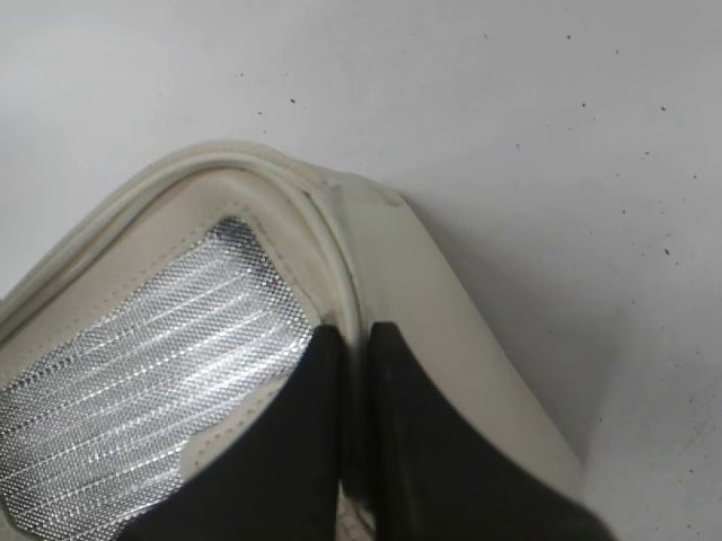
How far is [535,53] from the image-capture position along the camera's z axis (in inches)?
9.27

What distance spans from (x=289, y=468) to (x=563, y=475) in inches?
7.62

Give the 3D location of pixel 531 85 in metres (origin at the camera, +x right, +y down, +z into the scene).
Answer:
(0.071, -0.070, 0.236)

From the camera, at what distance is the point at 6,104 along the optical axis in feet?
1.080

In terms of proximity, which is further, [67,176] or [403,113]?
[67,176]

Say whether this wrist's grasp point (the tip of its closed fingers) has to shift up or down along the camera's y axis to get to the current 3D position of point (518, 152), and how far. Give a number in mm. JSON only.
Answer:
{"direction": "up", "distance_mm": 67}

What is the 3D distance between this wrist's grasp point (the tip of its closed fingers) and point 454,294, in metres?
0.122

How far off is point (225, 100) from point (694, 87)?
8.27 inches

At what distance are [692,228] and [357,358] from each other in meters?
0.169

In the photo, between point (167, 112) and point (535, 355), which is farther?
point (167, 112)

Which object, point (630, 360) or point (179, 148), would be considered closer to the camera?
point (630, 360)

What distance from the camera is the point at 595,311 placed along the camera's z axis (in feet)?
0.746

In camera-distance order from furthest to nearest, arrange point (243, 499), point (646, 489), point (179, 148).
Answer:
point (179, 148) > point (646, 489) > point (243, 499)

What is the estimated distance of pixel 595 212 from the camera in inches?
8.96

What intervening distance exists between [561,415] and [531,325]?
0.126ft

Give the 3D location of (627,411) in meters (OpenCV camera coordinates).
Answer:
(0.106, 0.065, 0.223)

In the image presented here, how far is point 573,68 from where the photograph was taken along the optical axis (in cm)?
23.1

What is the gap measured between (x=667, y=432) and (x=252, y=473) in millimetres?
206

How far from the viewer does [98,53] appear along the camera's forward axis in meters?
0.308

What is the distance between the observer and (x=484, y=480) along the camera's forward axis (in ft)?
0.213

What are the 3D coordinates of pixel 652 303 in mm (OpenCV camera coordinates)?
(114, 21, 221)

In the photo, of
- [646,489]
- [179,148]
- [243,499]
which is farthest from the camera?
[179,148]

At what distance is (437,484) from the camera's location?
6.4 cm

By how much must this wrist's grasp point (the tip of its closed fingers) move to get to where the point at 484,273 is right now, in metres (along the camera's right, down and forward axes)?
(0.054, -0.015, 0.120)

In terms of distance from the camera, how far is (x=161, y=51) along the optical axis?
0.295m

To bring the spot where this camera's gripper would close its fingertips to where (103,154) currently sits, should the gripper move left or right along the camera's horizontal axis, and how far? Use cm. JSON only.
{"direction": "left", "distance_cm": 14.2}

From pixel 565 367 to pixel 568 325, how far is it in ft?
0.058
